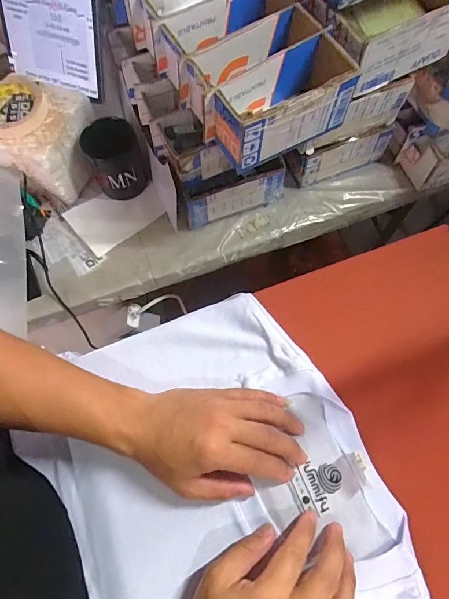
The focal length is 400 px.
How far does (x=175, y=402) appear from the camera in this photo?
0.367 metres

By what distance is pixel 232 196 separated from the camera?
0.595 m

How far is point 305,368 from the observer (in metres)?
0.402

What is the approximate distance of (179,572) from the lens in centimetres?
35.0

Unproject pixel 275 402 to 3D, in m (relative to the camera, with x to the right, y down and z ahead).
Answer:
(0.050, 0.099, 0.386)

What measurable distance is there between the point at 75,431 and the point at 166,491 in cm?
10.4

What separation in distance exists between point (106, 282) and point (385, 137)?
487 mm

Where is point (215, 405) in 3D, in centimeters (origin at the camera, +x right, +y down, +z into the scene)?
(-0.8, 9.5, 35.8)

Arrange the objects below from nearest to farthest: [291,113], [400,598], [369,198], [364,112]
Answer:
[400,598] < [291,113] < [364,112] < [369,198]

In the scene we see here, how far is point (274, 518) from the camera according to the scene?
1.185 feet

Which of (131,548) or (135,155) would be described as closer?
(131,548)

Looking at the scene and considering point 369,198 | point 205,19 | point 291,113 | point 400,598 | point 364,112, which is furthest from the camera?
point 369,198

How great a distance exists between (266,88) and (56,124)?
0.312 metres

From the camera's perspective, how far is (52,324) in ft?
1.990

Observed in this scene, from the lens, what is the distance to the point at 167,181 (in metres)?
0.660

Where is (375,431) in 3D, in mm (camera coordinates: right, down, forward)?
(153, 133, 404)

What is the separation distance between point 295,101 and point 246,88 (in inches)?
2.64

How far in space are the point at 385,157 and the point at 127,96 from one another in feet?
1.388

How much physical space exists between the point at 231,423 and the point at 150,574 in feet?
0.498

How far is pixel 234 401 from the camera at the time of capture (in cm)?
36.7

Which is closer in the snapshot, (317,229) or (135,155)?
(135,155)

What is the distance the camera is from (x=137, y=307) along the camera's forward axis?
66.4cm
